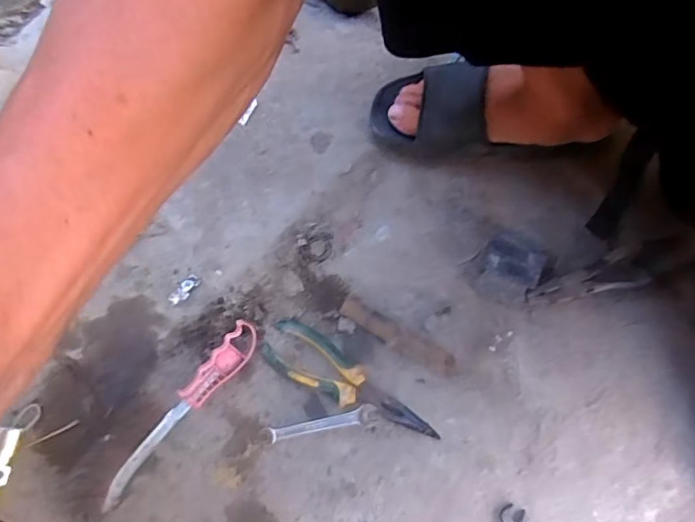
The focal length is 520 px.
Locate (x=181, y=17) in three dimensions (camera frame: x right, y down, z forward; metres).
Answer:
(-0.061, -0.089, 0.190)

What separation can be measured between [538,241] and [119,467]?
49.2 centimetres

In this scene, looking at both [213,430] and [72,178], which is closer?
[72,178]

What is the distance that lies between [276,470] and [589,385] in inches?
13.16

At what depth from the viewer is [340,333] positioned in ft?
1.811

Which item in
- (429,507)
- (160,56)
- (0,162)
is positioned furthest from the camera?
(429,507)

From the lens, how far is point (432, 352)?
0.531 m

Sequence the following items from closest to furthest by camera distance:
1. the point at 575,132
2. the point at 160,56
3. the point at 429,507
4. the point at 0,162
1. the point at 0,162
2. the point at 160,56
3. the point at 429,507
4. the point at 575,132

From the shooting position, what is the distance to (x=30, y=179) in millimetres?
164

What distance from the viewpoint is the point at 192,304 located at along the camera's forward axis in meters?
0.559

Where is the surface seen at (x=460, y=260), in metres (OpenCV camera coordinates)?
(0.126, 0.000, 0.579)

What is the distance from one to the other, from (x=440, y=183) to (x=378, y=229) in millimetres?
94

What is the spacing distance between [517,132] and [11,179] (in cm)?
50.8

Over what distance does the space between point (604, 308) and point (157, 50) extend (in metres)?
0.529

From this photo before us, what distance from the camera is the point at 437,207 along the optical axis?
0.602 m

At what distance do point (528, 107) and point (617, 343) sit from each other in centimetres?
26.8

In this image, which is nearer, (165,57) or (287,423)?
(165,57)

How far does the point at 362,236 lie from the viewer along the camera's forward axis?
59.2cm

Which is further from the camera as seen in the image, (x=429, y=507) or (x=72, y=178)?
(x=429, y=507)

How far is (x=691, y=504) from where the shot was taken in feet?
1.681

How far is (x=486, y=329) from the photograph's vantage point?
556 mm

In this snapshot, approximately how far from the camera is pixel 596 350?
55.7 centimetres

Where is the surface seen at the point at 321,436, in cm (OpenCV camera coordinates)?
(-2.6, 17.5, 52.1)
